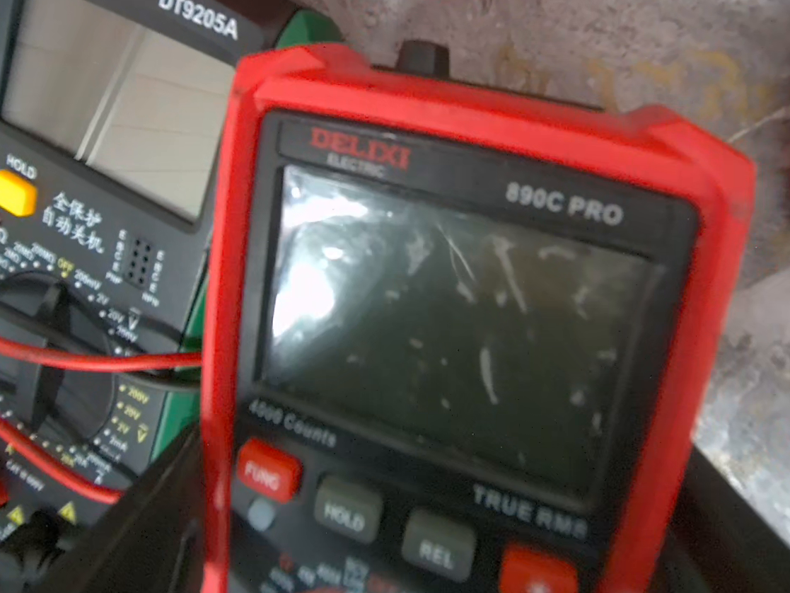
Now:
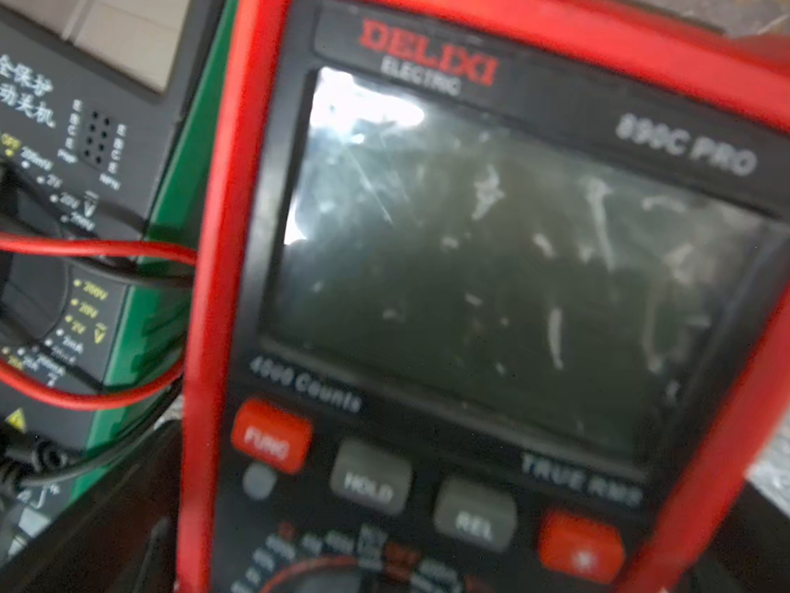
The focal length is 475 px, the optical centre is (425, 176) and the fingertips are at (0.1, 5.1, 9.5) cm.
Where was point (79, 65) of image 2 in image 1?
[124, 201]
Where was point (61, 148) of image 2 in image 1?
[108, 271]
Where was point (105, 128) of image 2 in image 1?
[146, 253]
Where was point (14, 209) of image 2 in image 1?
[68, 325]
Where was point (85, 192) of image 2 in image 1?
[129, 308]
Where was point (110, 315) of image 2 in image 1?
[151, 417]
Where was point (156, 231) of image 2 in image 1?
[190, 342]
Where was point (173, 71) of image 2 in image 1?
[204, 203]
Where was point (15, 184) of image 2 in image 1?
[69, 302]
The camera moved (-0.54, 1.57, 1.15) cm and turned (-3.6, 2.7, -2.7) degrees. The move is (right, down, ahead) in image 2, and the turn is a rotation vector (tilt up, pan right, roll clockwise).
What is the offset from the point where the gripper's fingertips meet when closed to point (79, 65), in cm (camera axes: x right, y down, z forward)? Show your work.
Match in image 1: (124, 201)
Lens distortion: small, but non-square pixels can throw off triangulation
Depth by eye ≈ 9.2 cm
Right of the camera ≈ -6.7 cm
Down from the camera ≈ -2.0 cm
From the fingertips = (right, down, depth) − fingertips = (-6.7, -2.0, 9.2) − (0.1, 5.1, 9.5) = (-6.8, -7.1, -0.3) cm
Between the fingers? no
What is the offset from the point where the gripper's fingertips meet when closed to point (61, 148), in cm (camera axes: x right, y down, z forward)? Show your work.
Match in image 1: (108, 271)
Lens distortion: small, but non-square pixels can throw off triangulation
Depth by eye ≈ 9.6 cm
Right of the camera = (x − centre x) × depth ÷ focal length = (61 − 425) × 9.6 ÷ 475 = -7.4 cm
Down from the camera = (y − centre y) × depth ÷ focal length = (148 − 176) × 9.6 ÷ 475 = -0.6 cm
From the fingertips = (right, down, depth) − fingertips = (-7.4, -0.6, 9.6) − (0.1, 5.1, 9.5) = (-7.5, -5.7, 0.1) cm
Between the fingers? no
